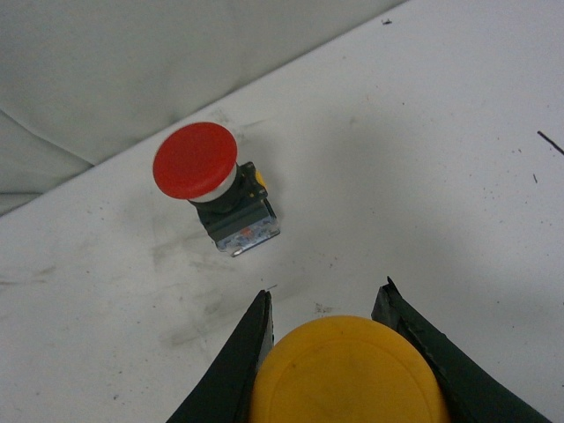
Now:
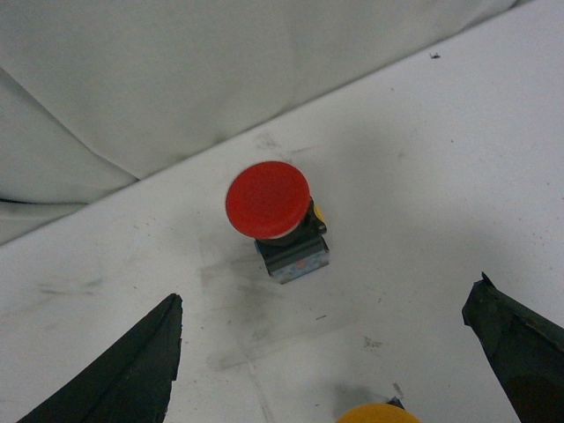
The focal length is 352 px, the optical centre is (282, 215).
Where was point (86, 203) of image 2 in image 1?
[40, 192]
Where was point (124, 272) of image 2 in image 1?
[78, 257]
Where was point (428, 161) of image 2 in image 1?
[379, 125]
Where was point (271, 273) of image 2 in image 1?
[218, 244]
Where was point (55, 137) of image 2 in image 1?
out of view
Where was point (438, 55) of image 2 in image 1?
[390, 21]
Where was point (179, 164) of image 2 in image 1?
[132, 147]
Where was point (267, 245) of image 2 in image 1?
[206, 212]
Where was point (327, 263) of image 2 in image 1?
[278, 232]
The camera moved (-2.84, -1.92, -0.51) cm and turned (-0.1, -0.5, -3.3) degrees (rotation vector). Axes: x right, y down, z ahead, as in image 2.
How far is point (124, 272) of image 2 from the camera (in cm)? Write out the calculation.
Match in image 1: (78, 257)
Lens distortion: small
Corrected for the turn = (78, 257) rotated by (0.1, 0.5, 3.3) degrees = (80, 245)
Disparity in x = 80 - 124 = -44 px
Pixels from centre = 80 - 282 = -202 px
Depth = (focal length * move right - pixels from centre * move ahead) / disparity = (352 * (-2.84) - (-202) * (-0.51)) / (-44) = (-999.68 - 103.02) / (-44) = -1102.7 / (-44) = 25.1 cm
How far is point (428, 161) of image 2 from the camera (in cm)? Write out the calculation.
Match in image 1: (379, 125)
Lens distortion: small
Corrected for the turn = (379, 125) rotated by (0.1, 0.5, 3.3) degrees = (387, 130)
Disparity in x = 387 - 428 = -41 px
Pixels from centre = 387 - 282 = 105 px
Depth = (focal length * move right - pixels from centre * move ahead) / disparity = (352 * (-2.84) - 105 * (-0.51)) / (-41) = (-999.68 - (-53.55)) / (-41) = -946.13 / (-41) = 23.1 cm
